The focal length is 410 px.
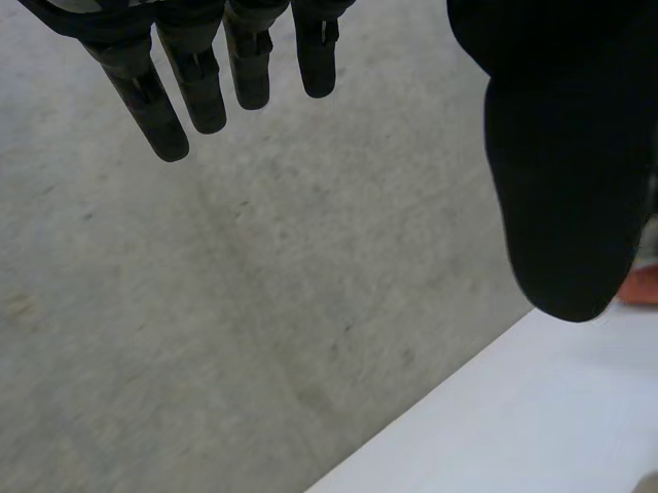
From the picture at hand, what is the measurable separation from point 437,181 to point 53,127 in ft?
2.140

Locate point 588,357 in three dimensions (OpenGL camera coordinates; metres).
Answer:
(0.347, -0.145, -0.537)

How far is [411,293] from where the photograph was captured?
72.7 cm

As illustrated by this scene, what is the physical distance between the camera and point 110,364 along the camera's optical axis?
0.527 meters

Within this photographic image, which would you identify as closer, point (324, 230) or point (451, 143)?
point (324, 230)

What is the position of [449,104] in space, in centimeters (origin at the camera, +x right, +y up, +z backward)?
(25.8, 31.5, -86.7)

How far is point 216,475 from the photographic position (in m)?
0.546

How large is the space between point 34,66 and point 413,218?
644 millimetres

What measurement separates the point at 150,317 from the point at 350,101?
0.519 metres

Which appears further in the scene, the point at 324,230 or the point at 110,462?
the point at 324,230

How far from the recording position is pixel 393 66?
82.9 centimetres

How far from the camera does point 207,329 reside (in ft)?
1.911

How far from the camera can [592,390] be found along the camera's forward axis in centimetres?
46.4

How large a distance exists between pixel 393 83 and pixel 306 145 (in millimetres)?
253

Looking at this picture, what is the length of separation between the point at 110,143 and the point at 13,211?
154 millimetres

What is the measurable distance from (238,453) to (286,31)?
72.0cm

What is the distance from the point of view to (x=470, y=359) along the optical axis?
2.424ft

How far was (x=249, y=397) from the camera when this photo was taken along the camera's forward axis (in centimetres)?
58.3

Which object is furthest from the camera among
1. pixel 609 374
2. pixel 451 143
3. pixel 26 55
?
pixel 451 143

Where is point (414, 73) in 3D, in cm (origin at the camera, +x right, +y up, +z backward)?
(17.9, 37.3, -84.7)

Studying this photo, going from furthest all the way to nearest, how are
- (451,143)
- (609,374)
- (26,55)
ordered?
(451,143) > (26,55) > (609,374)

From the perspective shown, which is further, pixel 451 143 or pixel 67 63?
pixel 451 143

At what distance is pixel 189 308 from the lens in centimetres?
57.9
